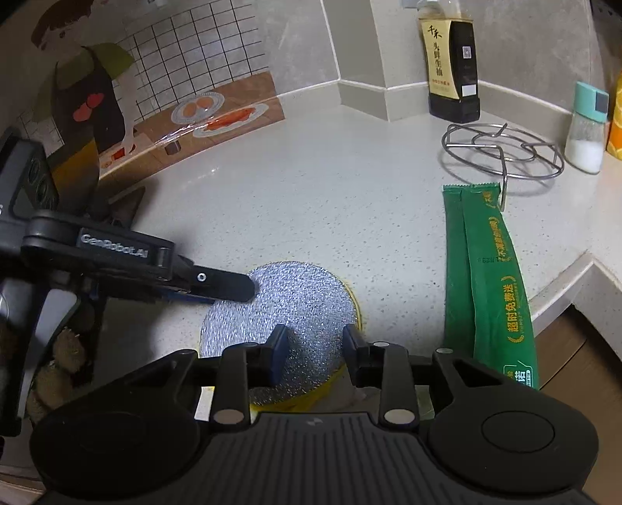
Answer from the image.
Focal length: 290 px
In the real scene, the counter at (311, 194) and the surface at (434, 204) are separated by 12.8 cm, point to point.
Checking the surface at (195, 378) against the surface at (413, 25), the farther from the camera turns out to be the surface at (413, 25).
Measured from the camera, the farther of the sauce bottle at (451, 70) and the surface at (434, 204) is the sauce bottle at (451, 70).
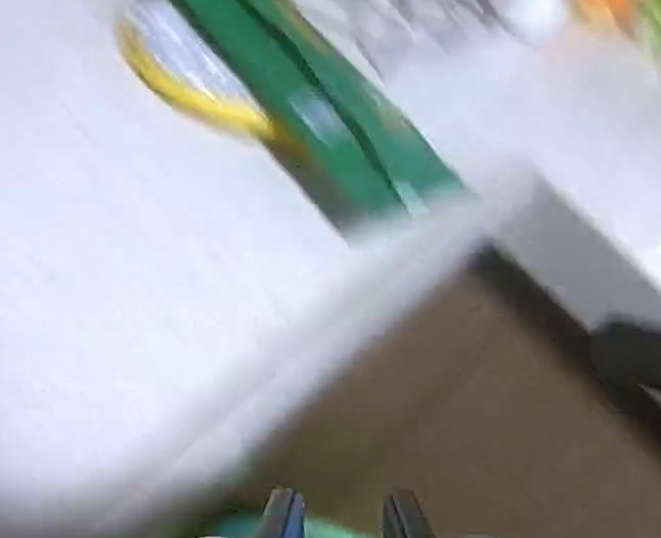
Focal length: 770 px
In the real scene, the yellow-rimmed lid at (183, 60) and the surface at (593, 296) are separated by 24.7 cm, point to point.
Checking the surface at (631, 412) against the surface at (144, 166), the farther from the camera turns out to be the surface at (631, 412).
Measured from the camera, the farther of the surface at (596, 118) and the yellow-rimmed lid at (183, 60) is the surface at (596, 118).
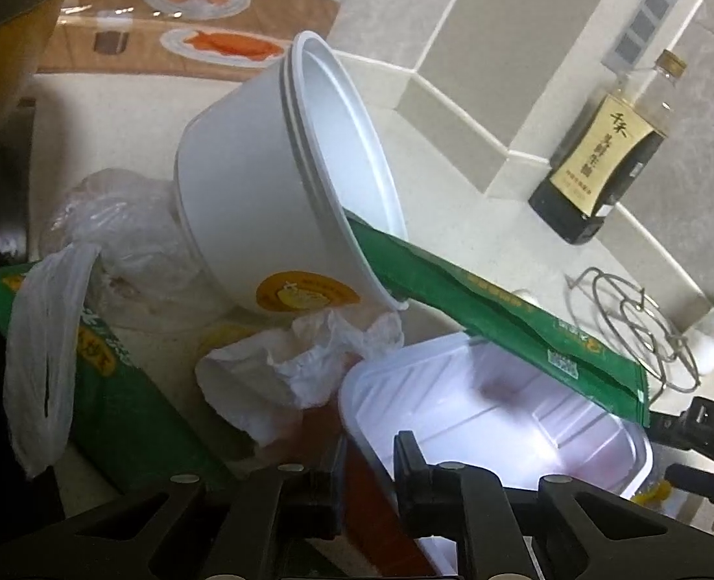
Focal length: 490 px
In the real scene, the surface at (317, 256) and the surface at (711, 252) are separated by 54.4 cm, point to point.
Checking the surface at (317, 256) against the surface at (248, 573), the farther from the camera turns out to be the surface at (317, 256).
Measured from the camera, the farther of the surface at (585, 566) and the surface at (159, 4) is the surface at (159, 4).
